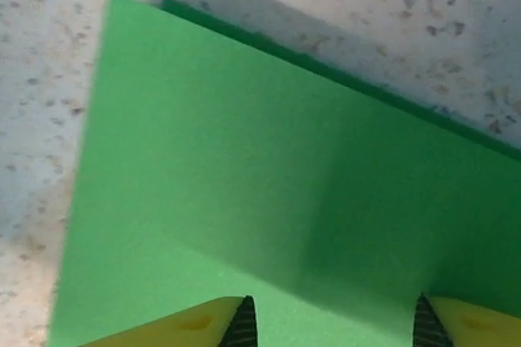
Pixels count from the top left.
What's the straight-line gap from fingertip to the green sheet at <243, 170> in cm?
3.5

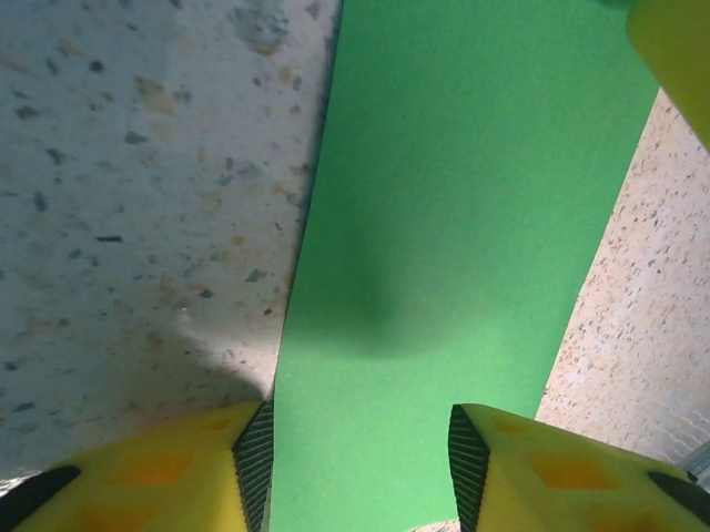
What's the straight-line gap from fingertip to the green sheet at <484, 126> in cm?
6.9

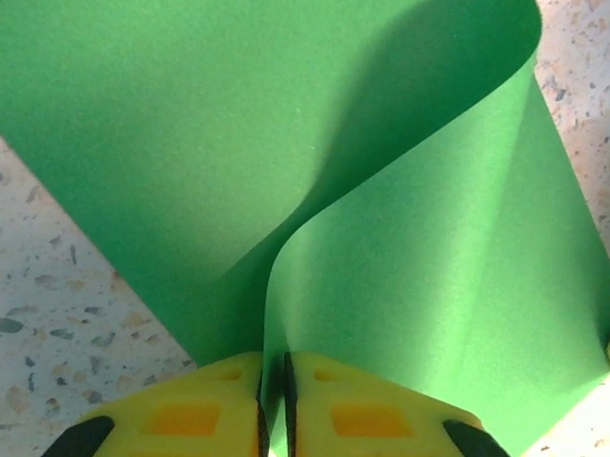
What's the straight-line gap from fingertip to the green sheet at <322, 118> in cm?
5.4

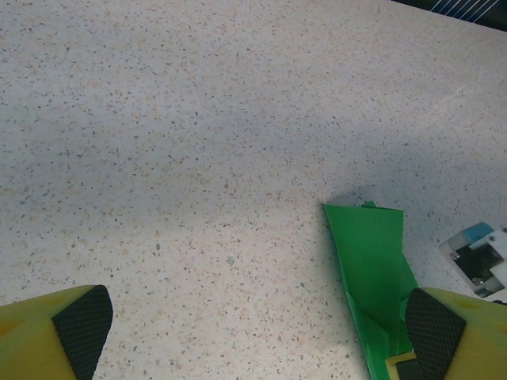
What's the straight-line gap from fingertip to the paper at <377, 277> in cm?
21.5

